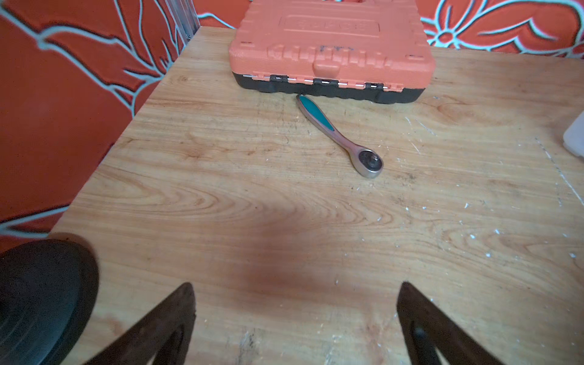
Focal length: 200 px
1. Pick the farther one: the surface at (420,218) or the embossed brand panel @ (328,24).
embossed brand panel @ (328,24)
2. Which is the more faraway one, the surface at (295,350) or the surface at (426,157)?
surface at (426,157)
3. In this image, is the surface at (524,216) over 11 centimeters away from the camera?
Yes.
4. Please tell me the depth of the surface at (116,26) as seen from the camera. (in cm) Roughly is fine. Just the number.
30
